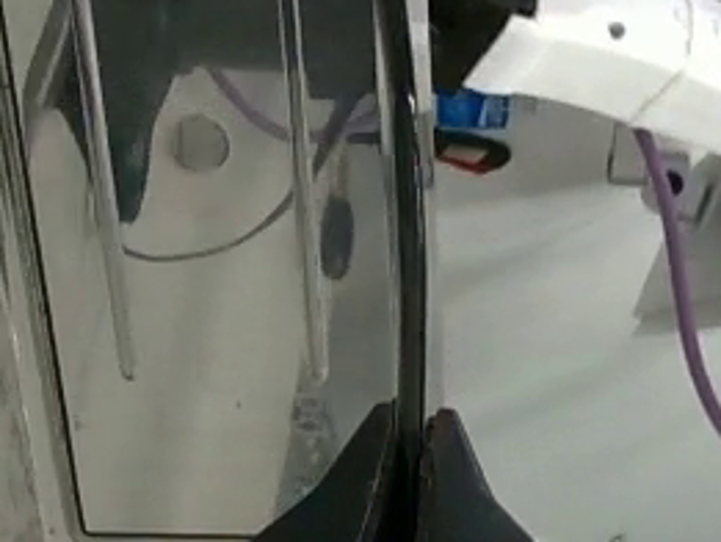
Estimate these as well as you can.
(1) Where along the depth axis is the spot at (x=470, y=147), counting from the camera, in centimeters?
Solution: about 100.9 centimeters
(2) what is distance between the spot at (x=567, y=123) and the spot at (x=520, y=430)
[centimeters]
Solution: about 56.8 centimeters
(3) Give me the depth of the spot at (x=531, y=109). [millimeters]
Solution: about 947 millimeters
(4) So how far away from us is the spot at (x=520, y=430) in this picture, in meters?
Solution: about 1.411 meters
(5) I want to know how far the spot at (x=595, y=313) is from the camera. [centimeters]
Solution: about 118.8 centimeters
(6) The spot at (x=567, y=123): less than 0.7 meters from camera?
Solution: nope
